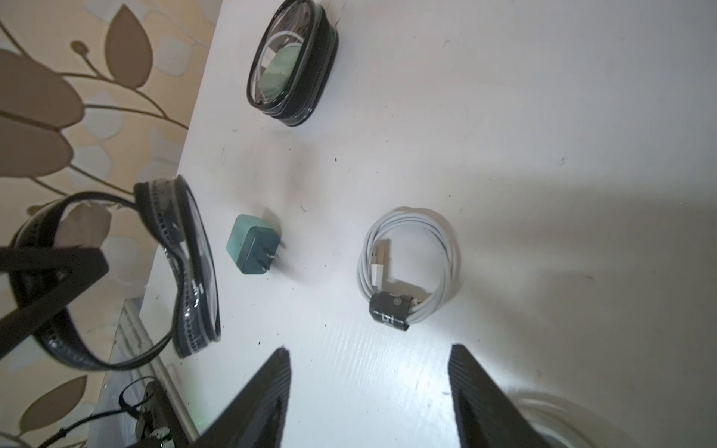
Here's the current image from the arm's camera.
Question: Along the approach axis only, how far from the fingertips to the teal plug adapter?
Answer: Approximately 13.1 cm

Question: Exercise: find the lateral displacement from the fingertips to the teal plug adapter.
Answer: Left 10.3 cm

